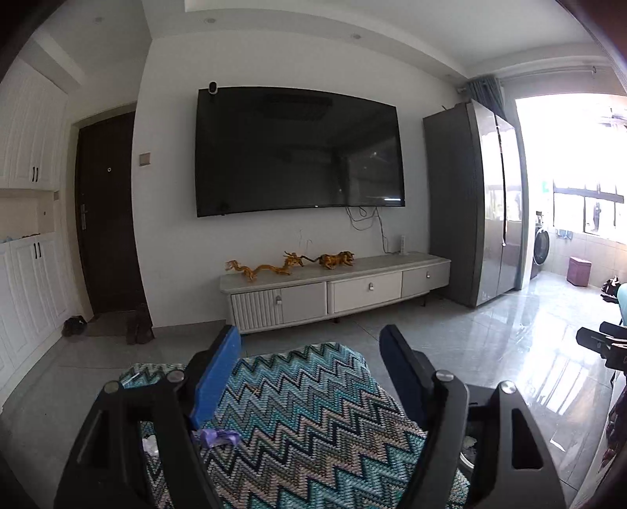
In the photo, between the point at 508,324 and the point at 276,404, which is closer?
the point at 276,404

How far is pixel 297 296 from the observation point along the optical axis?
1433mm

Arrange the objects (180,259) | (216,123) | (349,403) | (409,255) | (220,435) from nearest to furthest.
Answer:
(220,435), (349,403), (216,123), (180,259), (409,255)

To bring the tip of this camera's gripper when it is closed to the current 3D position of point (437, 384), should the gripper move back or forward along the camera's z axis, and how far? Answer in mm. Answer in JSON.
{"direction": "back", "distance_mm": 57}

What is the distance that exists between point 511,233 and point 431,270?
39.41 inches

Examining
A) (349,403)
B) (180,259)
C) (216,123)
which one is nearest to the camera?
(349,403)

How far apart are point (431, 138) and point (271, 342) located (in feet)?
7.201

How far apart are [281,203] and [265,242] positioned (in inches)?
10.99

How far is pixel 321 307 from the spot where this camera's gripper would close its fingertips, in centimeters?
140.1

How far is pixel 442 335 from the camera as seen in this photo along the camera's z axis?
54.49 inches

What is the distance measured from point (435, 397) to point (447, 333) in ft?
5.472

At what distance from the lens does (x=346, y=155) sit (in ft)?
5.260

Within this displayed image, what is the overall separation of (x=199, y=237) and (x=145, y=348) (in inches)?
34.37

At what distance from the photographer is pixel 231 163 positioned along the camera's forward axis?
1358 mm

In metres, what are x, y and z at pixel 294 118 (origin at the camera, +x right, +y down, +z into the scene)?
(-0.108, -0.995, 1.425)

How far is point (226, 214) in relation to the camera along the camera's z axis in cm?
145.6

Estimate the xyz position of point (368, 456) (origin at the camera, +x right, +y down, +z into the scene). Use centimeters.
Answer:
(9.0, 29.6, 27.3)

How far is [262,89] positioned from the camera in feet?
4.288

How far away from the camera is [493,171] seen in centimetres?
143.3

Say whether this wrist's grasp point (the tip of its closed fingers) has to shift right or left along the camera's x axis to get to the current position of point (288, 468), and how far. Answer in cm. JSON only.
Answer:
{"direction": "left", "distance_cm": 3.1}

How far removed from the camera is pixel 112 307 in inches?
70.79

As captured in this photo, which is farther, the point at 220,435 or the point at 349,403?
the point at 349,403

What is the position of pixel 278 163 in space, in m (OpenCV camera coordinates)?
(-0.205, -0.653, 1.463)

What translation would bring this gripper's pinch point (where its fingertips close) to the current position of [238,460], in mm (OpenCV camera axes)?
(-111, 272, 139)

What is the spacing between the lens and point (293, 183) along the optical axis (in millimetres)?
1526

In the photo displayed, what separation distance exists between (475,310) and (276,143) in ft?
6.602

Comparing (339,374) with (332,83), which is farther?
(332,83)
